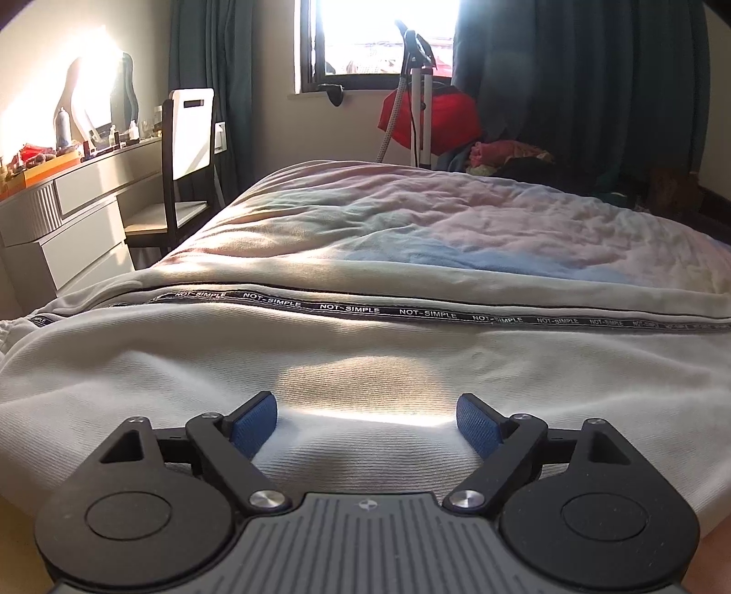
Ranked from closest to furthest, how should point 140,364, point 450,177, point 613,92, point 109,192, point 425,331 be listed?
1. point 140,364
2. point 425,331
3. point 450,177
4. point 109,192
5. point 613,92

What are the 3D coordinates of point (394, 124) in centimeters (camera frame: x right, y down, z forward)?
(9.3, -73.2, 112.9)

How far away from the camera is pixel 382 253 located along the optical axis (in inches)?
14.02

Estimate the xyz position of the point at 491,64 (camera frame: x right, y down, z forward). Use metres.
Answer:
(0.559, -1.173, 1.165)

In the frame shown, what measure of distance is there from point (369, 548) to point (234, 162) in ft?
6.447

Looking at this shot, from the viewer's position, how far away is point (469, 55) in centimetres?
116.6

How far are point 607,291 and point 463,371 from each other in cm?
17.9

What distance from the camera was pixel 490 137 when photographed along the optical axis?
4.426 feet

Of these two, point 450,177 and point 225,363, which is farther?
point 450,177

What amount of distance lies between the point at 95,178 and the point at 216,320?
103.5 cm

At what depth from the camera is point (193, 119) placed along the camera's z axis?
1021mm

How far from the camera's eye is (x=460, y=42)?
1.137 meters

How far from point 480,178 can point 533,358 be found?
1.769 ft

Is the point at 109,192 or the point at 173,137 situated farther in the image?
the point at 173,137

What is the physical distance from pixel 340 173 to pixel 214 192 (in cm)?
114.6

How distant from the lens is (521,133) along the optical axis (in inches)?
52.85

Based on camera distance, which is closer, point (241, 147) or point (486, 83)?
point (486, 83)

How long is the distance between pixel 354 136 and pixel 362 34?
630mm

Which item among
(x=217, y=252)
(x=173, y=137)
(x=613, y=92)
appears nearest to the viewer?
(x=217, y=252)

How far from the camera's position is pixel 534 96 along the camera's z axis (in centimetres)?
123.0

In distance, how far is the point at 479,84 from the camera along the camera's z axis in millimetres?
1236

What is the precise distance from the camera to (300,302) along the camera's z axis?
242 millimetres

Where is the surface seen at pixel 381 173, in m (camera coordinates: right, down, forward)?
(0.022, -0.275, 0.601)
